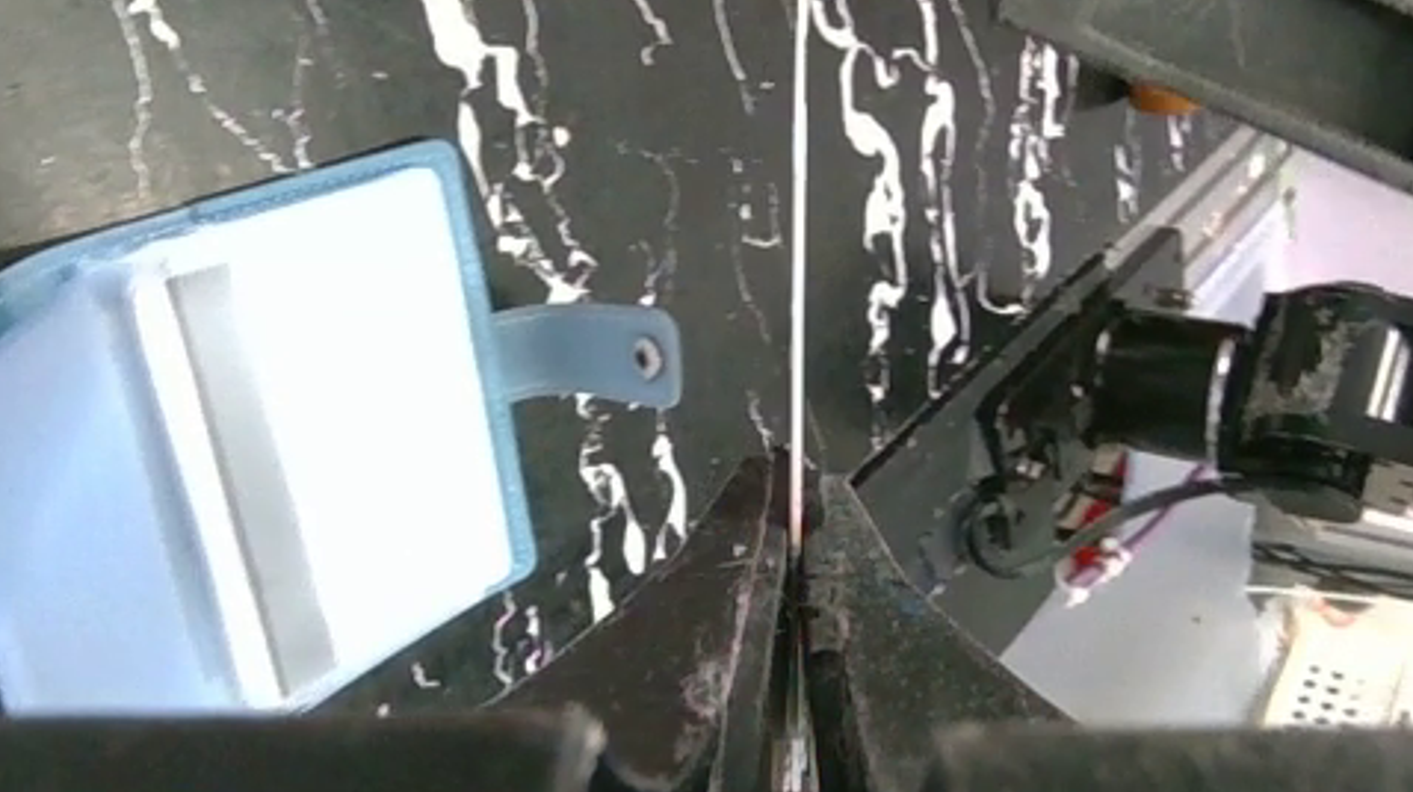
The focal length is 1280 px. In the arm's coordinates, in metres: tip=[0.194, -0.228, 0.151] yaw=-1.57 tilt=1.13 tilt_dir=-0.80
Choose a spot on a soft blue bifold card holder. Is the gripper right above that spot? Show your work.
Soft blue bifold card holder: pixel (131, 495)
Where the gripper would land: (177, 345)
Offset right in the image ≈ -0.017 m
Offset up in the image ≈ -0.020 m
Image right, in the arm's axes = (cos(yaw), sin(yaw)) = (cos(-1.57), sin(-1.57)) = (0.001, -1.000)
Image up, in the arm's axes = (-sin(yaw), cos(yaw)) = (1.000, 0.001)
Move = offset right × image right + offset up × image up = -0.017 × (0.001, -1.000) + (-0.020) × (1.000, 0.001) = (-0.020, 0.017) m
Goal = tip + move = (0.194, -0.228) + (-0.020, 0.017) = (0.174, -0.211) m
Length of the move = √((-0.020)² + 0.017²) = 0.026 m
Lined up (within 0.02 m)? 0.026 ≥ 0.02, so no
